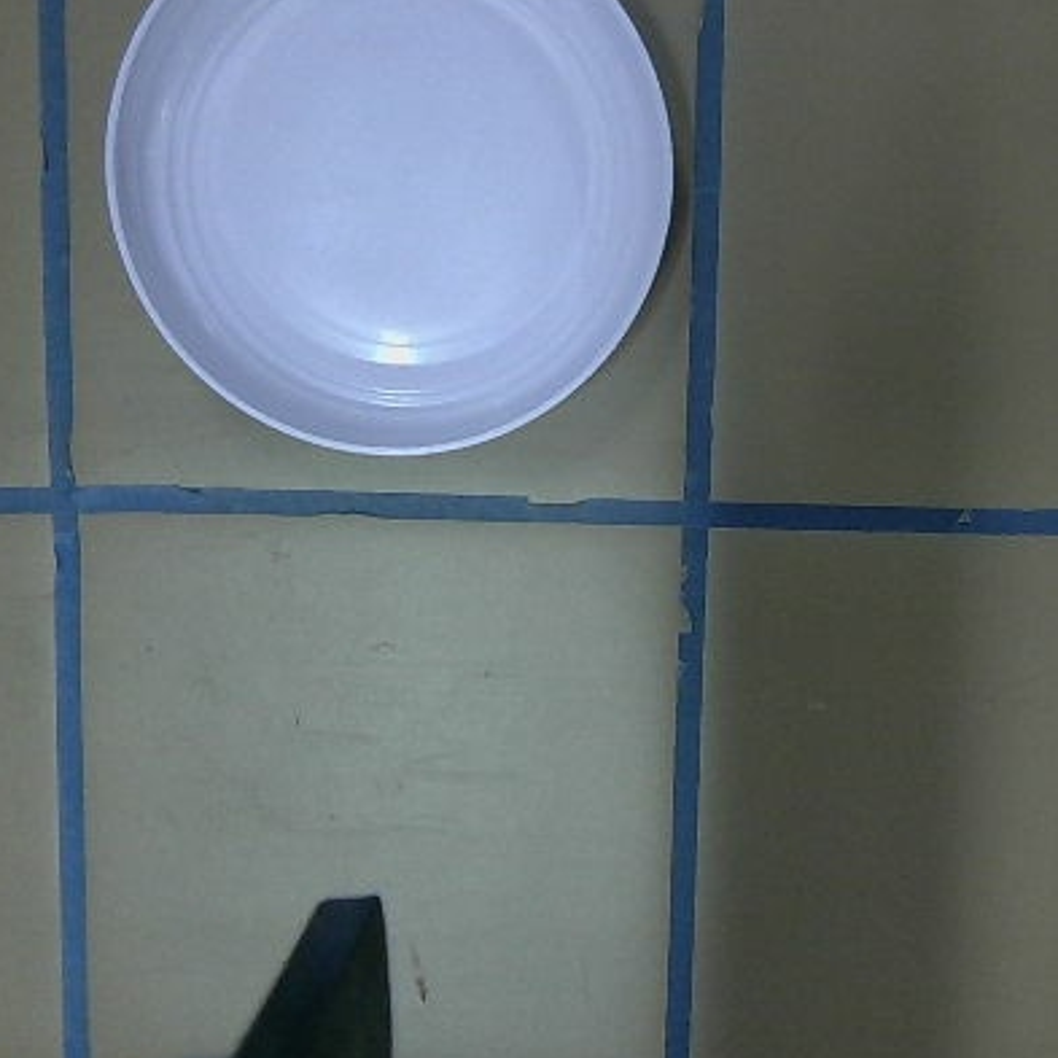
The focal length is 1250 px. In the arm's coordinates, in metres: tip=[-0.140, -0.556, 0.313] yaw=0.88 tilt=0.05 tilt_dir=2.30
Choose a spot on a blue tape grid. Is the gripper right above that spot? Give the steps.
Blue tape grid: at (706, 518)
Going straight down, the gripper lands at: (697, 567)
Offset right in the image ≈ 0.005 m
Offset up in the image ≈ 0.019 m
Image right, in the arm's axes = (cos(yaw), sin(yaw)) = (cos(0.88), sin(0.88)) = (0.637, 0.771)
Image up, in the arm's axes = (-sin(yaw), cos(yaw)) = (-0.771, 0.637)
Move = offset right × image right + offset up × image up = 0.005 × (0.637, 0.771) + 0.019 × (-0.771, 0.637) = (-0.011, 0.016) m
Goal = tip + move = (-0.140, -0.556) + (-0.011, 0.016) = (-0.151, -0.540) m
Length of the move = √((-0.011)² + 0.016²) = 0.019 m
Lined up (within 0.02 m)? 0.019 < 0.02, so yes
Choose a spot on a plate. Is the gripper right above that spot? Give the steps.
Plate: at (391, 157)
Going straight down, the gripper lands at: (697, 567)
Offset right in the image ≈ -0.110 m
Offset up in the image ≈ 0.158 m
Image right, in the arm's axes = (cos(yaw), sin(yaw)) = (cos(0.88), sin(0.88)) = (0.637, 0.771)
Image up, in the arm's axes = (-sin(yaw), cos(yaw)) = (-0.771, 0.637)
Move = offset right × image right + offset up × image up = -0.110 × (0.637, 0.771) + 0.158 × (-0.771, 0.637) = (-0.192, 0.016) m
Goal = tip + move = (-0.140, -0.556) + (-0.192, 0.016) = (-0.332, -0.540) m
Length of the move = √((-0.192)² + 0.016²) = 0.193 m
Lined up (within 0.02 m)? 0.193 ≥ 0.02, so no
